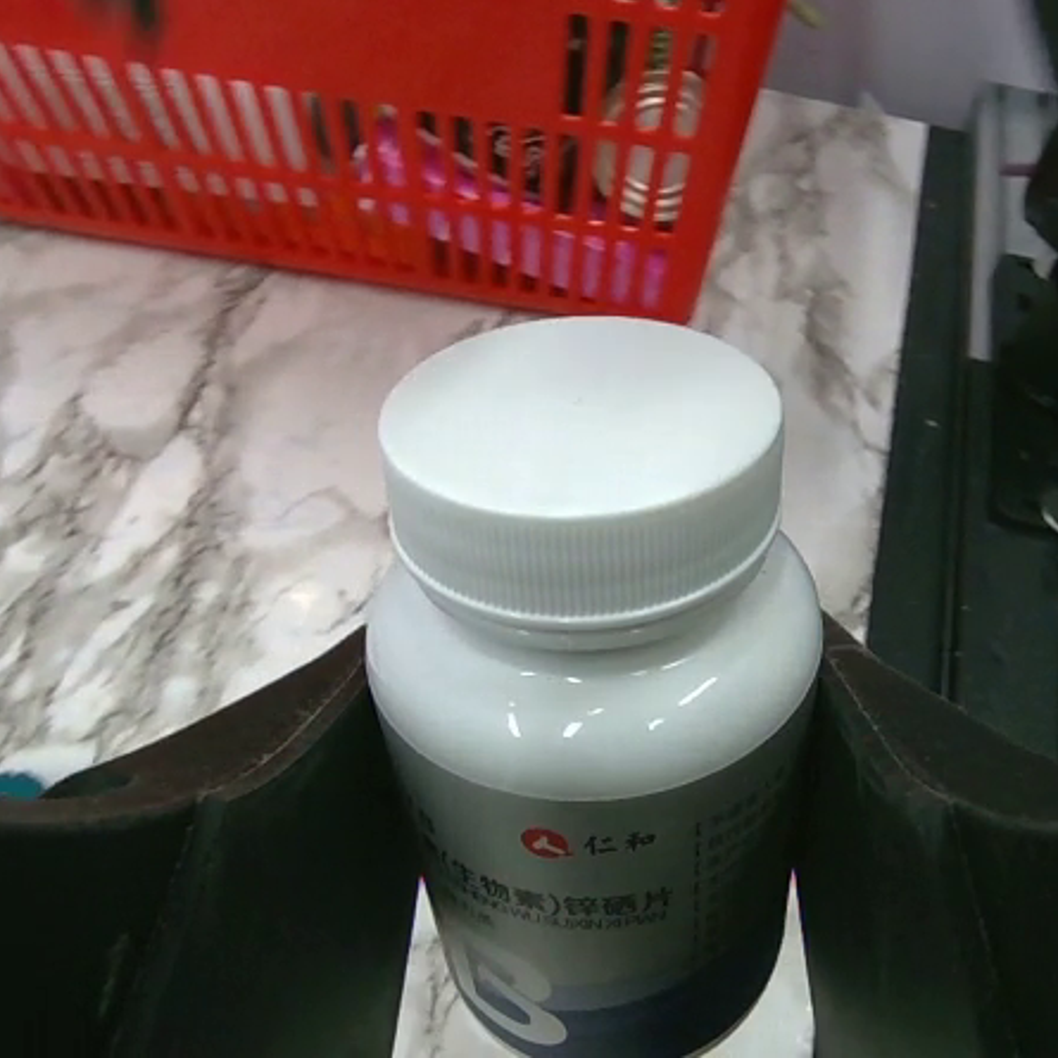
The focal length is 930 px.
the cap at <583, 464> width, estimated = 35 mm
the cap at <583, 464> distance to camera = 80 mm
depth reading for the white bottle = 81 mm
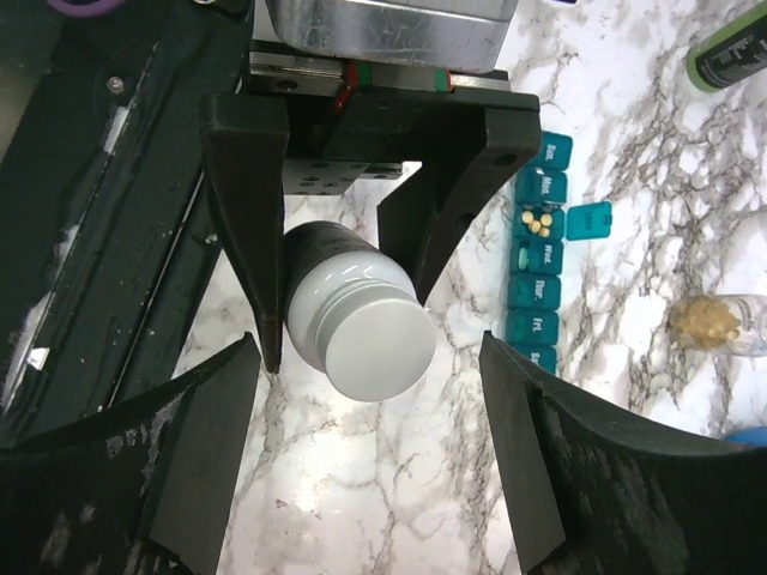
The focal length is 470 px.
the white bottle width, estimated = 49 mm
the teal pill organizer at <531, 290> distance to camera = 377 mm
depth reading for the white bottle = 148 mm
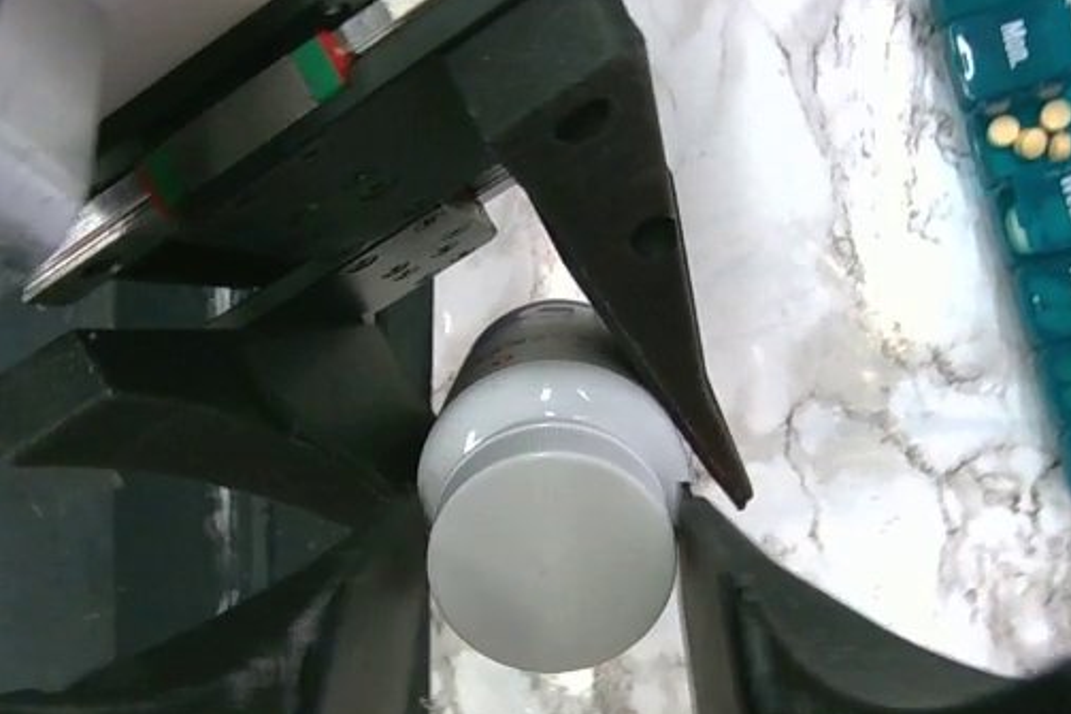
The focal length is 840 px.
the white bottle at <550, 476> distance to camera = 126 mm
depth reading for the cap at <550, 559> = 130 mm
